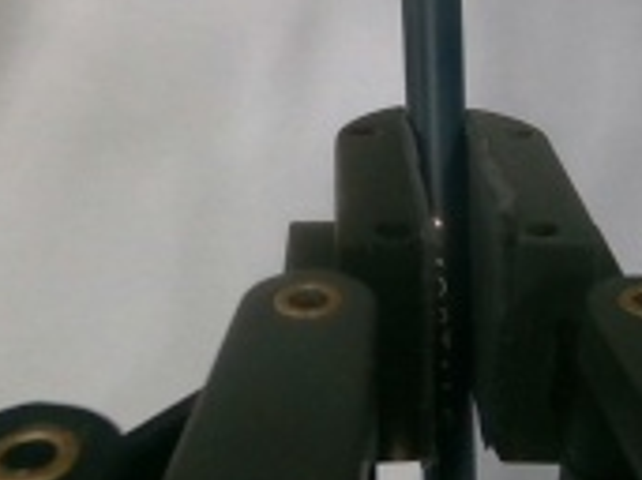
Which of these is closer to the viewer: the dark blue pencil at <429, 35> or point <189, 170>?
dark blue pencil at <429, 35>
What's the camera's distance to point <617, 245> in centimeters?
15
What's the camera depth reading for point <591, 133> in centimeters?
16
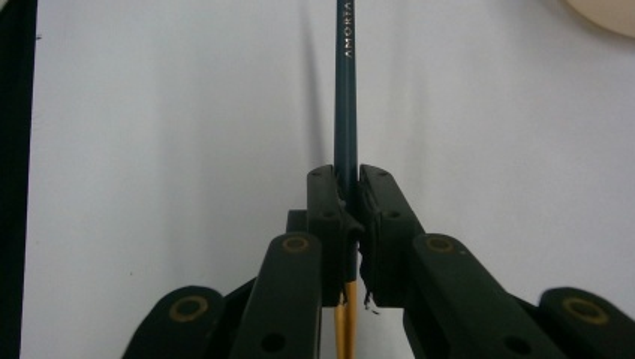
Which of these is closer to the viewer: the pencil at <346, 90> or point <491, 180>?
pencil at <346, 90>
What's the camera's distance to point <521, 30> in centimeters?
16
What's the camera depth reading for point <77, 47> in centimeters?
18
